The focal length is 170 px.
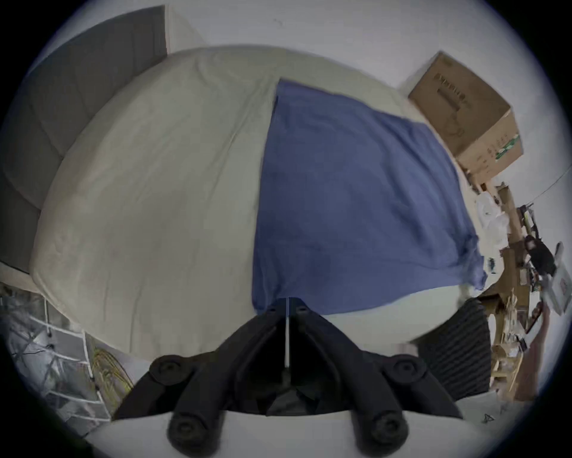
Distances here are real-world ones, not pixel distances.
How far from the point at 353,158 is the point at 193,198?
0.226 metres

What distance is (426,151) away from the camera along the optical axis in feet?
0.928

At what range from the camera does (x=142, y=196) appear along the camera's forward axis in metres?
0.148

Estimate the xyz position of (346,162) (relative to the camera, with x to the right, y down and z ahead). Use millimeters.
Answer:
(88, -99, 226)

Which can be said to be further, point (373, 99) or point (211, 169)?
point (373, 99)

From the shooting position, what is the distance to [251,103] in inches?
8.77

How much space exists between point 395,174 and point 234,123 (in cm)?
26.5

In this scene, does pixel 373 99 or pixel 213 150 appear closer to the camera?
pixel 213 150

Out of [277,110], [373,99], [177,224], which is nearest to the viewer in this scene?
[177,224]

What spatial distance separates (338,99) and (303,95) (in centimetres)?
8.5

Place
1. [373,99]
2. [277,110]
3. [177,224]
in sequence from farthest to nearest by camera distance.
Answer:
[373,99]
[277,110]
[177,224]

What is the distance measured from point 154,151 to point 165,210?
98 mm

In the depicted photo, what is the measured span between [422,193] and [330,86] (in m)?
0.314

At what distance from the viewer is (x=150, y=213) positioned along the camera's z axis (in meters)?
0.147

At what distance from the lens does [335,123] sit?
0.801ft

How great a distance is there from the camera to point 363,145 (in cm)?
24.3

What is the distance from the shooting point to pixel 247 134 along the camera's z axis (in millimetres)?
198

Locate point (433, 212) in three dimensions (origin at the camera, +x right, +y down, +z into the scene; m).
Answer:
(0.274, -0.032, 0.236)

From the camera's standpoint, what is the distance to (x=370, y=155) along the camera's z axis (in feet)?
0.789

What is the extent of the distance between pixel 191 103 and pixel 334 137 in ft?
0.818

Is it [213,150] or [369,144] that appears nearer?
[213,150]

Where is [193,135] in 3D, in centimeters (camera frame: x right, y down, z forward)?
(-12.5, -12.7, 18.3)

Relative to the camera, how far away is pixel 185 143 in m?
0.177
